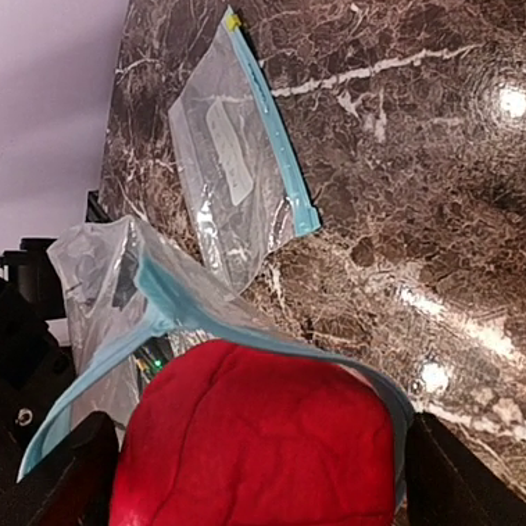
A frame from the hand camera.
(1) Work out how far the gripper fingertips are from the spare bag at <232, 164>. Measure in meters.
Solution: ~0.270 meters.
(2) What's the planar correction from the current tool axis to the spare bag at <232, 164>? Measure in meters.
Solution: 0.022 meters left / 0.041 meters down.
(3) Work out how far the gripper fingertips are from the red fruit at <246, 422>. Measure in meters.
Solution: ~0.019 meters.
